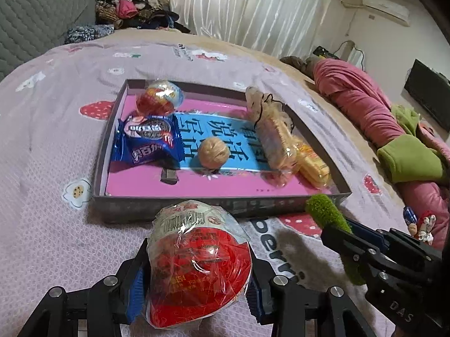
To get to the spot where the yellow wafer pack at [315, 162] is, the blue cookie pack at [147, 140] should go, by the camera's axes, 20.6 centimetres to the right, 1.1 centimetres down and 4.4 centimetres forward.
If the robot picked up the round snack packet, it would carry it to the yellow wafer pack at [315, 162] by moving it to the right in the frame.
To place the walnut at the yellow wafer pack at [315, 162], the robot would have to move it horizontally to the right in the image.
